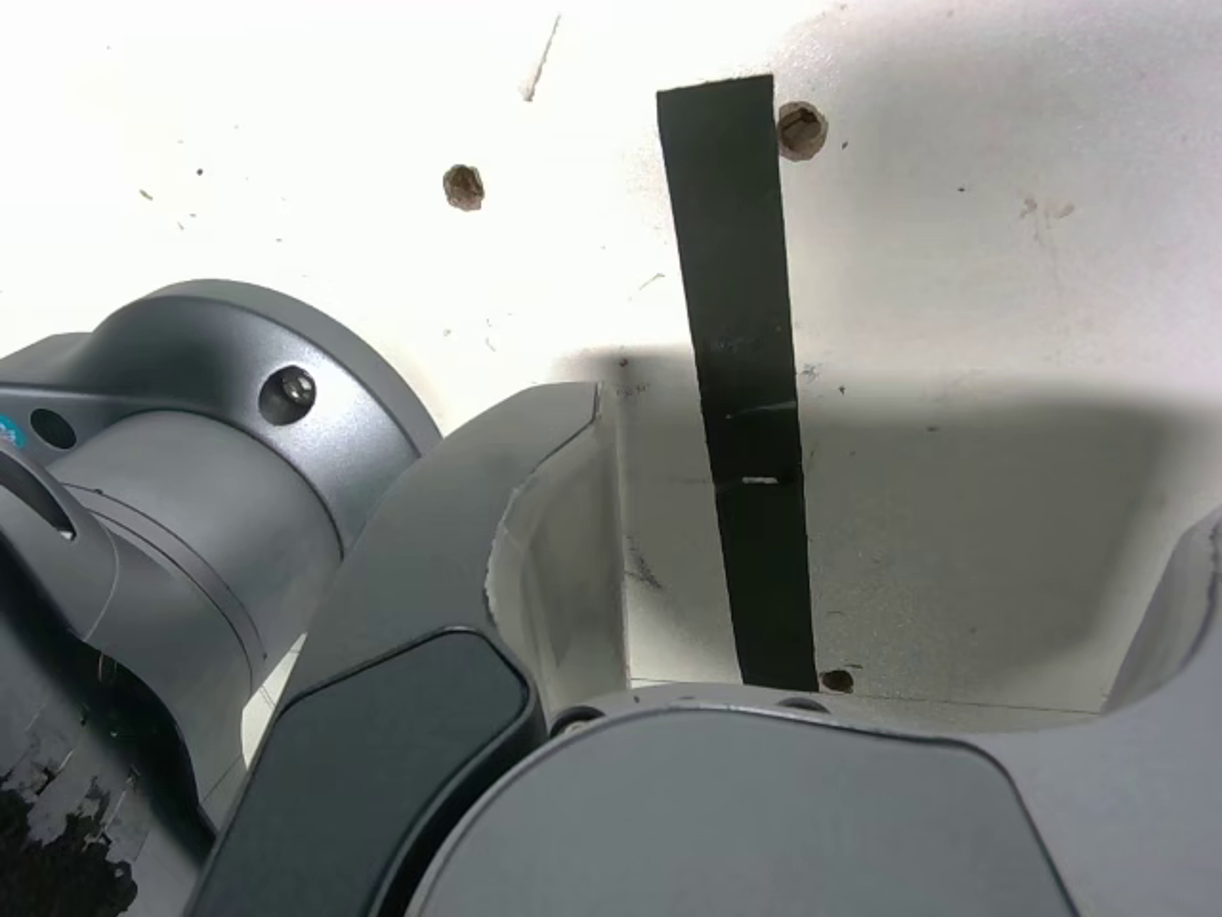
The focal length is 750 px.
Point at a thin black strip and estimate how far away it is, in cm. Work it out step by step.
Position in the image: (749, 383)
Opposite edges: (700, 389), (795, 381)
Size in pixels = √((795 - 700)² + (389 - 381)²) = 95 px
Actual size ≈ 1.9 cm
Distance from the camera = focal length · actual size / size in pixels = 750 · 1.9 / 95 = 15.0 cm
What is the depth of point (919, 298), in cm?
13.6
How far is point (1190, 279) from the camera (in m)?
0.124
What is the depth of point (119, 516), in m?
0.137
